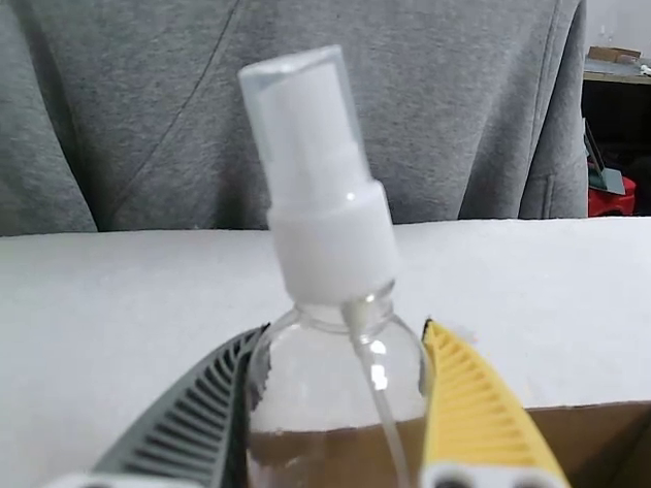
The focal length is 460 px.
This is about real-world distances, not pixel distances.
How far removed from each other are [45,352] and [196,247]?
12.0 centimetres

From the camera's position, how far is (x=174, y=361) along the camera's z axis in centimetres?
23.7

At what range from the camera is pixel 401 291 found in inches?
12.15

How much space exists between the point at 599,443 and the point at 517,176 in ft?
0.93

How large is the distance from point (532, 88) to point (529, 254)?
13.2 cm

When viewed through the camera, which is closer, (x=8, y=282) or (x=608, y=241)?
(x=8, y=282)

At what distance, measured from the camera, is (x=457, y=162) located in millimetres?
369

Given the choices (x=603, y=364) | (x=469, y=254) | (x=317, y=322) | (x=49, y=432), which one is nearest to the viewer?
(x=317, y=322)

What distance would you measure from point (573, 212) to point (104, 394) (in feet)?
1.35

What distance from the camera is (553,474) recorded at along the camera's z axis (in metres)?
0.10

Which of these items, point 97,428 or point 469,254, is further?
point 469,254

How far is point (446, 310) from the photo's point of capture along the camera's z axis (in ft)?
0.96

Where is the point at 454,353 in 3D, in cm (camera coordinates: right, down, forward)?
(4.0, 3.4, 14.4)

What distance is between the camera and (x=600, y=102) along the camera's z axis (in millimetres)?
1534

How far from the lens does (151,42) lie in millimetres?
284

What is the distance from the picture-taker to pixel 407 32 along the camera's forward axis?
1.024 feet

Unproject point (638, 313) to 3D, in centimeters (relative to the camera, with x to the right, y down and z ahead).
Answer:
(20.5, 4.5, 30.6)
